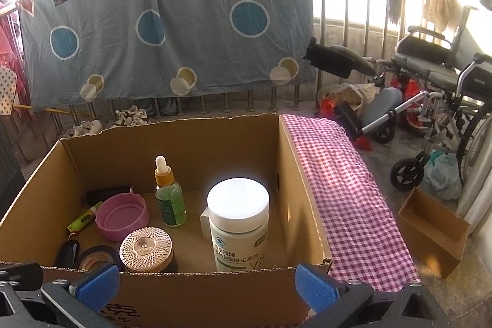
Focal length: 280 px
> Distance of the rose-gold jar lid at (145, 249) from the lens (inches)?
I'd estimate 10.4 inches.
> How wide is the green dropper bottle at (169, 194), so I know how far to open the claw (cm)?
I'd estimate 3.0 centimetres.
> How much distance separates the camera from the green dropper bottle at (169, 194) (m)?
Approximately 0.309 metres.
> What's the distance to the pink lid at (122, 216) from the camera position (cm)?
The camera is 34.7 centimetres from the pink lid at (122, 216).
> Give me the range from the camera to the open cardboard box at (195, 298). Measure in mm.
Roughly 193 millimetres from the viewpoint.
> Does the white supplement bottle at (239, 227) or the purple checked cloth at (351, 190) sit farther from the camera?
The purple checked cloth, I'd say.
